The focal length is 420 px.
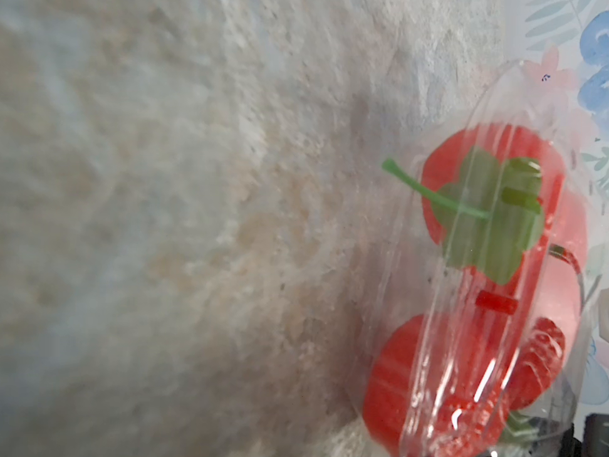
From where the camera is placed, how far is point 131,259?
72 millimetres

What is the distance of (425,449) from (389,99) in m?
0.112

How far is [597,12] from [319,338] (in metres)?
0.526

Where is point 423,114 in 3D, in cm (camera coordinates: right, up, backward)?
(5.5, 4.9, -18.7)

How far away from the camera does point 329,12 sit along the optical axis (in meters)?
0.121

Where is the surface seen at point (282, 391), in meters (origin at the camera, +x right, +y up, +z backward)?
(-0.004, -0.035, -0.099)

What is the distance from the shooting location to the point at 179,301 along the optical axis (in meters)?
0.078

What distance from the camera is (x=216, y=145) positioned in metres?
0.086

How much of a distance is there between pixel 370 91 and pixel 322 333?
0.077 m

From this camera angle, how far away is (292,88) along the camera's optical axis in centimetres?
10.6

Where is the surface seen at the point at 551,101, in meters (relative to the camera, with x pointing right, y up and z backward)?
(0.298, 0.146, -0.459)

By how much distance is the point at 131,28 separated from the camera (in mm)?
73

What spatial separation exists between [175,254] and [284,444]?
5.0 cm

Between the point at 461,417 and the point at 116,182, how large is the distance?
89mm

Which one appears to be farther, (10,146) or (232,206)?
(232,206)

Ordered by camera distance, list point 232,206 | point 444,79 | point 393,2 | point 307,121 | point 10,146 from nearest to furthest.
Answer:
1. point 10,146
2. point 232,206
3. point 307,121
4. point 393,2
5. point 444,79

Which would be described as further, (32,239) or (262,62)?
(262,62)

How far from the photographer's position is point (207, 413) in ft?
0.269

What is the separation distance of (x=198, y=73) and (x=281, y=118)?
0.076 feet

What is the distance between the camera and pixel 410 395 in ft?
0.332

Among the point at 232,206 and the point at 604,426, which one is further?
the point at 604,426

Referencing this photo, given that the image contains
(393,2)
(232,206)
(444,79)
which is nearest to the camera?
(232,206)

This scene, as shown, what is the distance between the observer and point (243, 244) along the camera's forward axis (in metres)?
0.091
